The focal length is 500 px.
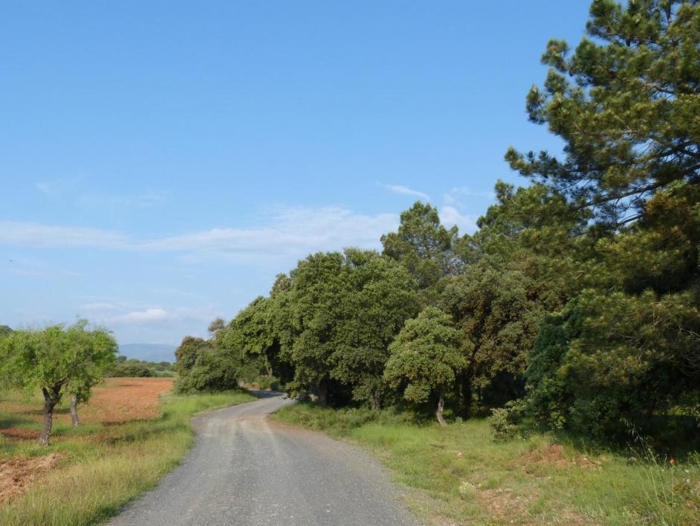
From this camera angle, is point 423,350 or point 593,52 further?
point 423,350

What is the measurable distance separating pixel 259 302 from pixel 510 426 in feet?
90.5

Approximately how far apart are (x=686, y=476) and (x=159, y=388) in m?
68.2

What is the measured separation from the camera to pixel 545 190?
41.6ft

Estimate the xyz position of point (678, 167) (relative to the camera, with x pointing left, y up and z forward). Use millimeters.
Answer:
(-6854, 1974, 10395)

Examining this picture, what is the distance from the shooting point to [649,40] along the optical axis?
39.9 feet

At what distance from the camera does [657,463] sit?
10.5m

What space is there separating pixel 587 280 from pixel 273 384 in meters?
73.4

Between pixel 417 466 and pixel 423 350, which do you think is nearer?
pixel 417 466

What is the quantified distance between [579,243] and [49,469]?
17.5m

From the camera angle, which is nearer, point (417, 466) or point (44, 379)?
point (417, 466)

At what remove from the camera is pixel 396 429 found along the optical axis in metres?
23.6

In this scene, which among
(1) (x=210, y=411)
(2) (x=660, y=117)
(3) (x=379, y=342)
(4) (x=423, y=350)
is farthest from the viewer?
(1) (x=210, y=411)

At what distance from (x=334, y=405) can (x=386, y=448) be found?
15840 millimetres

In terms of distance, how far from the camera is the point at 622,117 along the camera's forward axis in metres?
10.3

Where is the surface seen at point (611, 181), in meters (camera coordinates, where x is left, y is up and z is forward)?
(-5.53, 1.70, 10.54)

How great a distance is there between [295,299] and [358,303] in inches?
195

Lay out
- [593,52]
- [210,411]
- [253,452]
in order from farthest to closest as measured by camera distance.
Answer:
[210,411] > [253,452] > [593,52]

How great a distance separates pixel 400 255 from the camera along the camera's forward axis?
160 feet

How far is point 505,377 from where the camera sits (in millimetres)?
27545

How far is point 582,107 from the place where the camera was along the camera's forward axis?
37.4 ft

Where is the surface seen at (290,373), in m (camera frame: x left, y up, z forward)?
(4.77, -8.83, 40.11)

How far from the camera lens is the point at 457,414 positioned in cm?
2784
